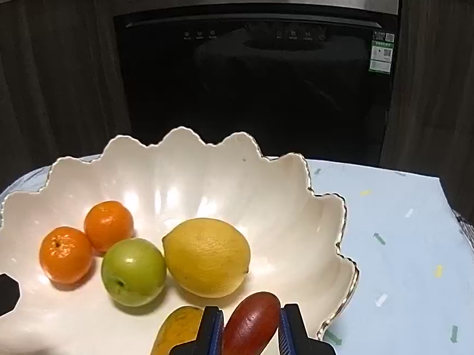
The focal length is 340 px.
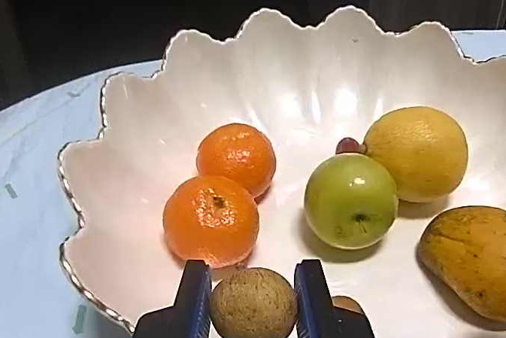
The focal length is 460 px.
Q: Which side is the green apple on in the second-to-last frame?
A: left
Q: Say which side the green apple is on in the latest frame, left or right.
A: right
